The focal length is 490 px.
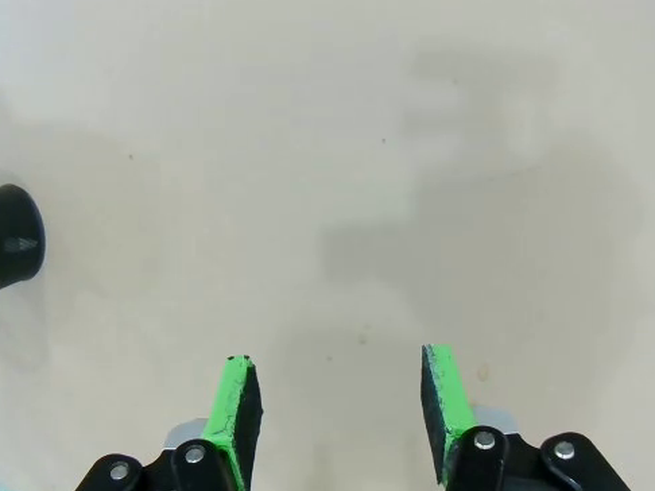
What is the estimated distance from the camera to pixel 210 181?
0.975ft

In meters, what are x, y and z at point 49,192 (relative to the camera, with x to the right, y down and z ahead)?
(-0.210, -0.042, 0.327)

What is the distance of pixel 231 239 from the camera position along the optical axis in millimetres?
303

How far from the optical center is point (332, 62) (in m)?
0.266

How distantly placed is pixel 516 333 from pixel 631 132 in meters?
0.138

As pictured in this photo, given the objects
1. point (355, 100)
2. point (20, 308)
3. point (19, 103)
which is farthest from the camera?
point (20, 308)

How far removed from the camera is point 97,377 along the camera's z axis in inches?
13.97

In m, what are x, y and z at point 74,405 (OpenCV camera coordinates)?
(-0.220, 0.136, 0.369)

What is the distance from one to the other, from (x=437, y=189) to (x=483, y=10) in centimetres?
10.7

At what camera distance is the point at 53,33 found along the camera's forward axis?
29.9 cm

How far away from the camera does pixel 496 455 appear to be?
0.093 m

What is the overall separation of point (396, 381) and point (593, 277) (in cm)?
13.8

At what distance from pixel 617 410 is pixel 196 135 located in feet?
1.073

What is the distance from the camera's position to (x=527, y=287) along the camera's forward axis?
27.0cm

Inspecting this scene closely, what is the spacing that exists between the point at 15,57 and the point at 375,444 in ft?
1.307

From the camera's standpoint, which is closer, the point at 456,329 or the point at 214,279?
the point at 456,329

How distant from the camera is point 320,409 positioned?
0.316 m

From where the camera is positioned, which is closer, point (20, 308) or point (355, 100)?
point (355, 100)

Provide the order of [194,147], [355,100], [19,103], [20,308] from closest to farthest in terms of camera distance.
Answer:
[355,100] → [194,147] → [19,103] → [20,308]

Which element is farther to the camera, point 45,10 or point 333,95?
point 45,10

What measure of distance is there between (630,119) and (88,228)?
36.1cm

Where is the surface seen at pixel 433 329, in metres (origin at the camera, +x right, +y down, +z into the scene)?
(0.064, 0.051, 0.287)

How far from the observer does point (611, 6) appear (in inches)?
8.80
